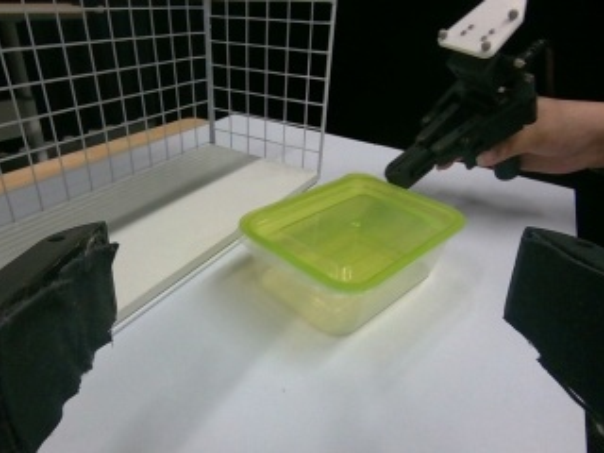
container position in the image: (352, 248)
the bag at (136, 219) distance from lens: not in view
